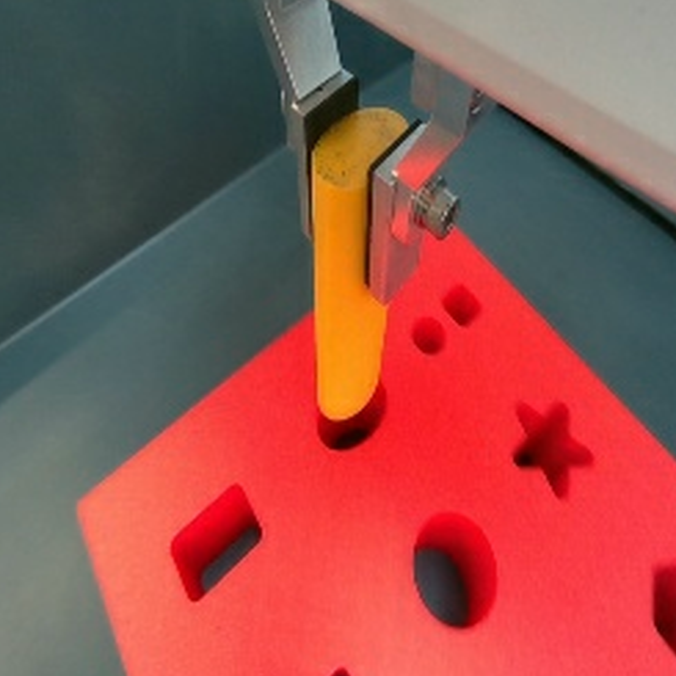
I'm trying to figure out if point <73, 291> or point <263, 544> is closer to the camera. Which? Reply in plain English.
The closer one is point <263, 544>.
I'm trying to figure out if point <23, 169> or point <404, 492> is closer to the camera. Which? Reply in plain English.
The closer one is point <404, 492>.
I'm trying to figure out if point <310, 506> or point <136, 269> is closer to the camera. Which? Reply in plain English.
The closer one is point <310, 506>.
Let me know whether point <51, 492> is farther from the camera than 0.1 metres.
yes
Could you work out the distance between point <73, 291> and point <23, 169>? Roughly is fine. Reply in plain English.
~0.07 metres
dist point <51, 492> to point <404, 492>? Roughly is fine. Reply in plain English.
It comes to 0.20 metres.
